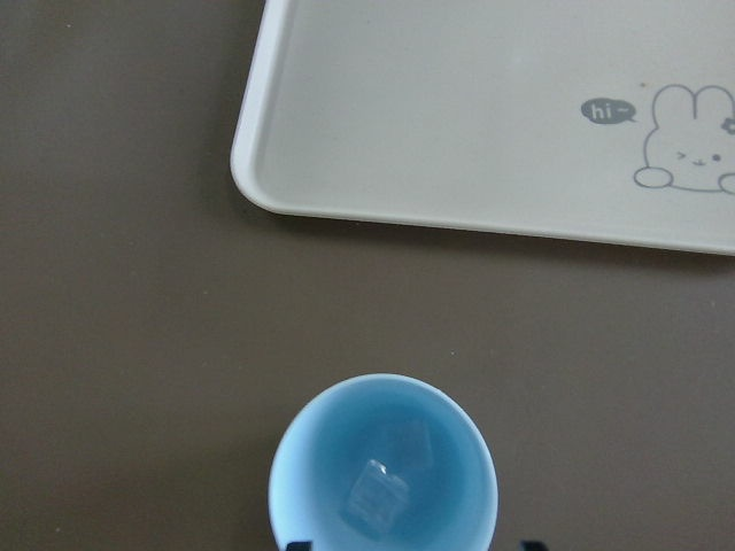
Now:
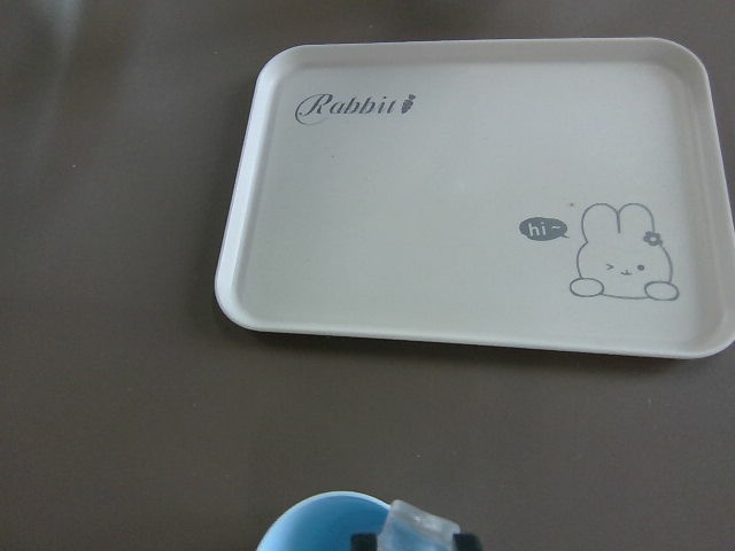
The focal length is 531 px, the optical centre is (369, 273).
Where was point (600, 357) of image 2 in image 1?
[663, 255]
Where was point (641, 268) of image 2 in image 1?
[716, 158]
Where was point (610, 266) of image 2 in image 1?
[681, 155]
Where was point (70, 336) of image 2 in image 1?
[69, 214]
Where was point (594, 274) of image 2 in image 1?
[663, 164]
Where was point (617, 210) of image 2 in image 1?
[694, 93]
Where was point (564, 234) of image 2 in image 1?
[631, 118]
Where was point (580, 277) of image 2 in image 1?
[647, 166]
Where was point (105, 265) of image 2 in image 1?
[106, 137]
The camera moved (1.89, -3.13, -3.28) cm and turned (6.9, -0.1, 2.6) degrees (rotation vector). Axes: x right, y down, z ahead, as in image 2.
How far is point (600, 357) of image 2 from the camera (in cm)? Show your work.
Match in image 1: (663, 255)
Lens distortion: small
Corrected for the turn = (663, 255) rotated by (-6.9, 0.1, -2.6) degrees = (665, 306)
Disparity in x = 665 − 600 = 65 px
Pixels from centre = 665 − 369 = 296 px
Depth = (focal length × move right − pixels from centre × move ahead) / disparity = (531 × 1.89 − 296 × (-3.28)) / 65 = (1003.59 − (-970.88)) / 65 = 1974.47 / 65 = 30.4 cm
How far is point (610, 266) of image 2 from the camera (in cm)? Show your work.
Match in image 1: (681, 155)
Lens distortion: small
Corrected for the turn = (681, 155) rotated by (-6.9, 0.1, -2.6) degrees = (672, 207)
Disparity in x = 672 − 610 = 62 px
Pixels from centre = 672 − 369 = 303 px
Depth = (focal length × move right − pixels from centre × move ahead) / disparity = (531 × 1.89 − 303 × (-3.28)) / 62 = (1003.59 − (-993.84)) / 62 = 1997.43 / 62 = 32.2 cm
